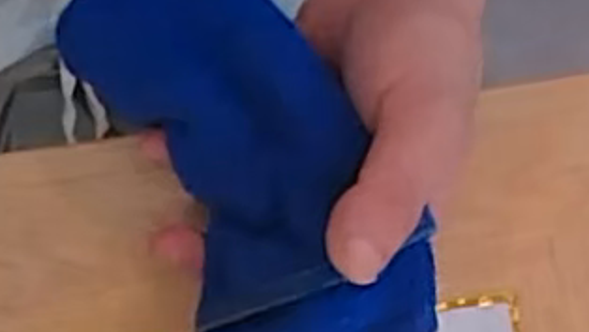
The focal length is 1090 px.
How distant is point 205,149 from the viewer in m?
0.340

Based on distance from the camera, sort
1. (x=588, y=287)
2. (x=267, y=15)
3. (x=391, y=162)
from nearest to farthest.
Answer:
1. (x=391, y=162)
2. (x=267, y=15)
3. (x=588, y=287)

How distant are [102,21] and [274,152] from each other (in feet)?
0.252

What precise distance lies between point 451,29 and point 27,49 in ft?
1.114

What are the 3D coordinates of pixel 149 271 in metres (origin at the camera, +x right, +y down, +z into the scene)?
(-0.053, 0.038, 0.397)

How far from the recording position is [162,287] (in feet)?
1.293

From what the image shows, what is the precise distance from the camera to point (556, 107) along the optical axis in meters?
0.401

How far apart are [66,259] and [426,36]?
16.3cm

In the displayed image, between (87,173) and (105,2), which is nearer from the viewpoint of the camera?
(105,2)

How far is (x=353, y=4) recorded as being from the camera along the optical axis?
13.87 inches

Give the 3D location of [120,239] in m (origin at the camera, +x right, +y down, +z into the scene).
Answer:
(-0.063, 0.027, 0.400)

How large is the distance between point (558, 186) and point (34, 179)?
0.193m

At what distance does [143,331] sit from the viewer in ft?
1.286

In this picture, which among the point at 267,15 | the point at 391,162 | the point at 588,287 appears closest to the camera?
the point at 391,162

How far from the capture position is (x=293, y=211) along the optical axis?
1.051 feet

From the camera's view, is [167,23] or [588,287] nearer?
[167,23]

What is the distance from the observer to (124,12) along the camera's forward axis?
13.74 inches

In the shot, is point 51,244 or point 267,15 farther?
point 51,244

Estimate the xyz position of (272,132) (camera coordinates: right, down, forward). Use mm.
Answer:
(-6, -10, 323)

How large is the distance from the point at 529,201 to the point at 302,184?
4.43 inches

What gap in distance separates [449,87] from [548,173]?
9.5 centimetres

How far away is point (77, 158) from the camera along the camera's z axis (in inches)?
16.05

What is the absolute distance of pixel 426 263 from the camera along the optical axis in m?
0.319
